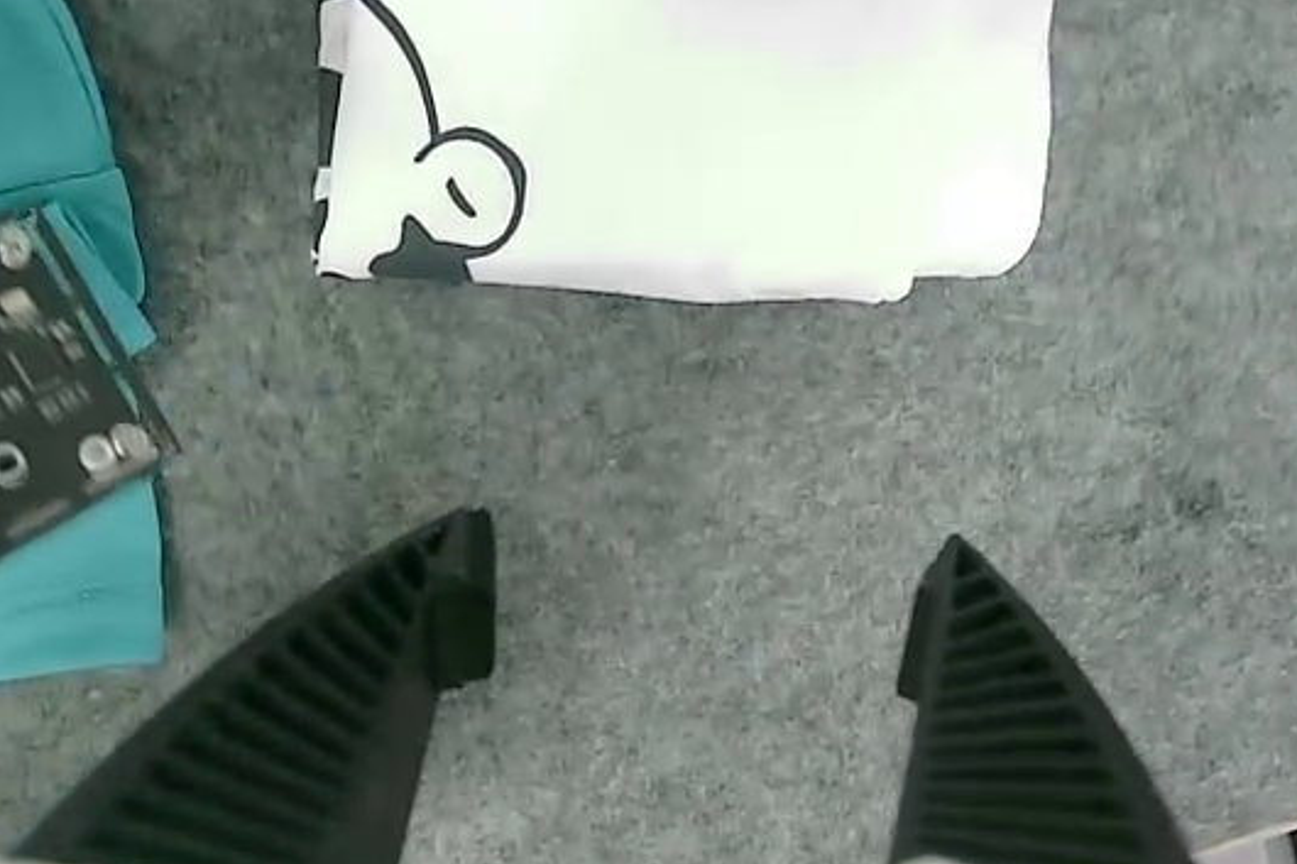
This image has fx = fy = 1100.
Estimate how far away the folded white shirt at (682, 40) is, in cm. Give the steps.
Physical size ≈ 15.8 cm
Edge pixels: (316, 40), (1048, 40)
Apparent size = 1048 − 316 = 732 px
Distance = focal length × physical size ÷ apparent size = 1100 × 15.8 ÷ 732 = 23.7 cm
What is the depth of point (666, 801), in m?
0.285
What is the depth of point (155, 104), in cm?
24.5
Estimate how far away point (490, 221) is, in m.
0.239
